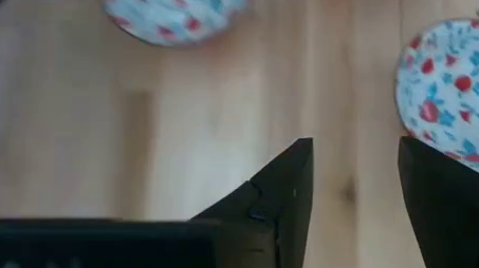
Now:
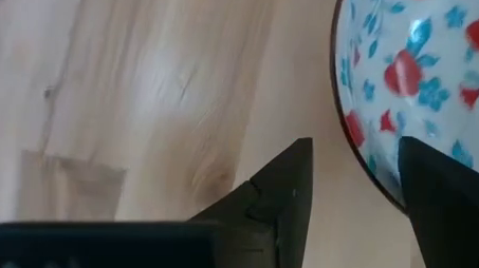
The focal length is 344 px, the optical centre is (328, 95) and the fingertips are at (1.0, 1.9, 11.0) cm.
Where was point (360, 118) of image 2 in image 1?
[414, 135]
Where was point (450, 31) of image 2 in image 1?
[447, 85]
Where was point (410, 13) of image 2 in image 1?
[424, 82]
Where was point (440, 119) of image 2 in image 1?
[453, 130]
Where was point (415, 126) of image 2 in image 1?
[441, 136]
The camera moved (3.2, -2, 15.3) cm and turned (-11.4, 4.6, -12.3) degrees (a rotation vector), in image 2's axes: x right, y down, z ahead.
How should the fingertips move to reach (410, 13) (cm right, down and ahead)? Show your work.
In image 1: (424, 82)
Lens distortion: small
With the camera's turn undone = (424, 82) rotated by (11.4, -4.6, 12.3) degrees = (405, 32)
Shift in y = 32 - 13 = 19 px
Pixels from centre = 32 - 95 = -63 px
Depth = (focal length * move down - pixels from centre * move ahead) / shift = (344 * (-2) - (-63) * 15.3) / 19 = (-688 - (-963.9)) / 19 = 275.9 / 19 = 14.5 cm
Right of the camera = (x - centre x) * depth / focal length = (410 - 328) * 14.5 / 344 = 3.5 cm
Down from the camera = (y - centre y) * depth / focal length = (13 - 95) * 14.5 / 344 = -3.5 cm
Offset = (right, down, depth) - fingertips = (3.5, -3.5, 14.5) - (1.0, 1.9, 11.0) = (2.5, -5.4, 3.5) cm
Between the fingers? no
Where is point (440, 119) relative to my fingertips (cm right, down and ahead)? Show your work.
In image 1: (453, 130)
Lens distortion: small
With the camera's turn undone = (453, 130) rotated by (11.4, -4.6, 12.3) degrees = (419, 84)
Shift in y = 84 - 119 = -35 px
Pixels from centre = 84 - 95 = -11 px
Depth = (focal length * move down - pixels from centre * move ahead) / shift = (344 * (-2) - (-11) * 15.3) / (-35) = (-688 - (-168.3)) / (-35) = -519.7 / (-35) = 14.8 cm
Right of the camera = (x - centre x) * depth / focal length = (440 - 328) * 14.8 / 344 = 4.8 cm
Down from the camera = (y - centre y) * depth / focal length = (119 - 95) * 14.8 / 344 = 1.0 cm
Offset = (right, down, depth) - fingertips = (4.8, 1.0, 14.8) - (1.0, 1.9, 11.0) = (3.8, -0.9, 3.8) cm
Between the fingers? no
